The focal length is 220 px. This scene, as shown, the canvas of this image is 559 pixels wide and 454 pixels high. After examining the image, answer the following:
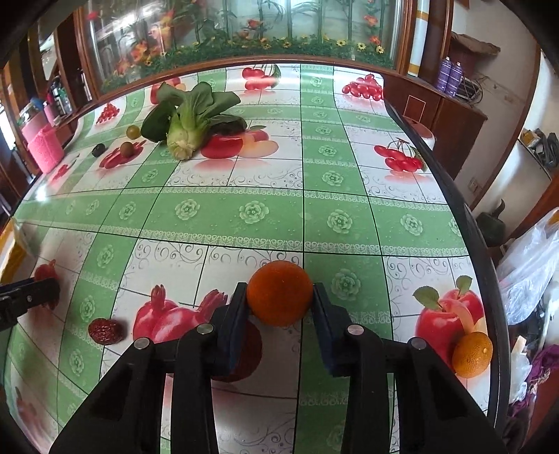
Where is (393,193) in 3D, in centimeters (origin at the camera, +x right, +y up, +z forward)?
(10.9, 3.7, 17.9)

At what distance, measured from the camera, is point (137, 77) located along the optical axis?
774 millimetres

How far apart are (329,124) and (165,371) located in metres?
0.30

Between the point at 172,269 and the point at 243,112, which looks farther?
the point at 243,112

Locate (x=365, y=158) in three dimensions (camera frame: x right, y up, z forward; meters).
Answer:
(0.096, 0.082, 0.211)

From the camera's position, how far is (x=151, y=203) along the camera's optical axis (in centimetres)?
17.5

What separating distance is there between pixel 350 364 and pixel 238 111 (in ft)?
1.09

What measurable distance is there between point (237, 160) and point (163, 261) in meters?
0.12

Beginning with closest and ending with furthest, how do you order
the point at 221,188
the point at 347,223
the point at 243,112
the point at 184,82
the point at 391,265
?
the point at 391,265 < the point at 347,223 < the point at 221,188 < the point at 243,112 < the point at 184,82

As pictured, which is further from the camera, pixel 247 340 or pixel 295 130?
pixel 295 130

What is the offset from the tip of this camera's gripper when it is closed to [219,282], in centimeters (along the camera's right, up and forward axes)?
(-3.8, 0.5, 0.4)

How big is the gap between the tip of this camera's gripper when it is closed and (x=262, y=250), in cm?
3.2

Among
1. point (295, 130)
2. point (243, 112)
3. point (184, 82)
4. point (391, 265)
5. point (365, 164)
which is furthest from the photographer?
point (184, 82)

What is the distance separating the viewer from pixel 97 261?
0.453ft

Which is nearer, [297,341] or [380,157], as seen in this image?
[297,341]

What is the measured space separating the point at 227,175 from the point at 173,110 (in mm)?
116

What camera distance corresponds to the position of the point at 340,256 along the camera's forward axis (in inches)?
5.62

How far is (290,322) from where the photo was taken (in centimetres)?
10.4

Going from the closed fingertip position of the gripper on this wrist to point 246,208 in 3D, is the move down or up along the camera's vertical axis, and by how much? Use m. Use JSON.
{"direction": "up", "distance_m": 0.056}

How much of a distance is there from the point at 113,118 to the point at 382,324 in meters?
0.59

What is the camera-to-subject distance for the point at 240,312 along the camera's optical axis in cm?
9.1

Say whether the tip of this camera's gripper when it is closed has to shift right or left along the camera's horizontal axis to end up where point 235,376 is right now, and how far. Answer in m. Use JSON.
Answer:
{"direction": "left", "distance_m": 0.024}

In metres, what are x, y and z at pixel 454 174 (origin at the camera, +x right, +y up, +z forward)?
(1.160, 0.386, 1.019)

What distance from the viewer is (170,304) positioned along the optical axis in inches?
4.83

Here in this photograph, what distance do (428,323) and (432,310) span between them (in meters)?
0.01

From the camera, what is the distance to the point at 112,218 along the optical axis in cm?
16.6

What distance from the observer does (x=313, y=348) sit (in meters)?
0.11
